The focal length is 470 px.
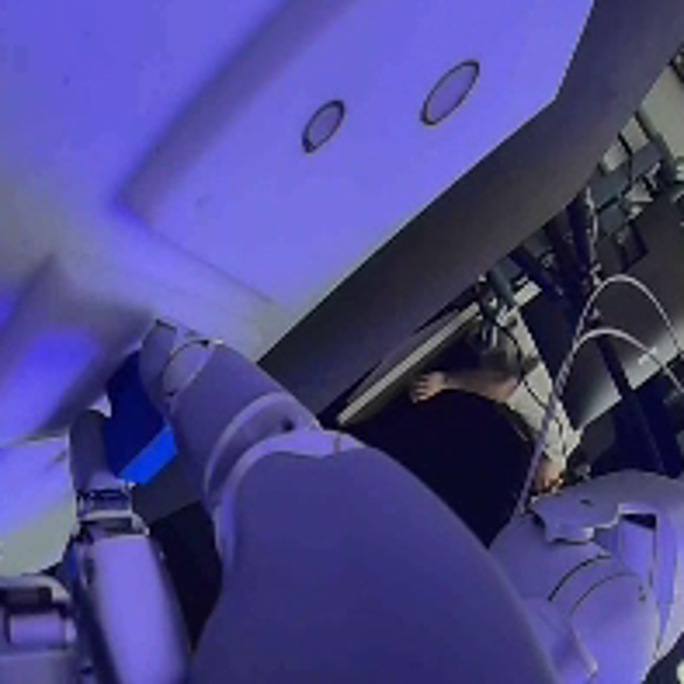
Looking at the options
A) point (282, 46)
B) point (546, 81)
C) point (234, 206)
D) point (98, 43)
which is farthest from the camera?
point (546, 81)

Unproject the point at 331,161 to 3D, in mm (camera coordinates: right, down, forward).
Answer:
(-2, -38, 126)

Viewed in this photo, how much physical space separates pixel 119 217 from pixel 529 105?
0.183 metres

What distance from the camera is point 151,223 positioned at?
9.4 cm

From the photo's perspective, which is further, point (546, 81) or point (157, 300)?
point (546, 81)

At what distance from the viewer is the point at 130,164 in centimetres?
8.7

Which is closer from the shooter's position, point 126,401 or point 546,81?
point 126,401

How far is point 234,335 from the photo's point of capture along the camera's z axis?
0.594ft

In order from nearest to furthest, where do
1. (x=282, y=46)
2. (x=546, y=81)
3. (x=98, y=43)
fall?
1. (x=98, y=43)
2. (x=282, y=46)
3. (x=546, y=81)

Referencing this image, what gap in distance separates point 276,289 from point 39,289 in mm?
91

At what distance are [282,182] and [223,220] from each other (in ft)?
0.055

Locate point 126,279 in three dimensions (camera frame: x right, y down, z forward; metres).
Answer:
(-0.051, -0.014, 0.108)

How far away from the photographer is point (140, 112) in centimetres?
8.0

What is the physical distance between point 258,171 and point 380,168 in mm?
55

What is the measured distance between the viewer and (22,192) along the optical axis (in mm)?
71

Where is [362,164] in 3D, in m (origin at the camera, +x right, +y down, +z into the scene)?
(0.007, -0.041, 0.140)

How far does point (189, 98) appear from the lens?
8.7 cm

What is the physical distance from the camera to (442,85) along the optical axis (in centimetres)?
13.3

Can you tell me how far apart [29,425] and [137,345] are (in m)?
0.037

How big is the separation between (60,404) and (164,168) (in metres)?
0.066

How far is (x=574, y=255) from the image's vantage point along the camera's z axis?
0.750 m

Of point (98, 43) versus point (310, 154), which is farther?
point (310, 154)

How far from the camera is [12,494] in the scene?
0.147 meters
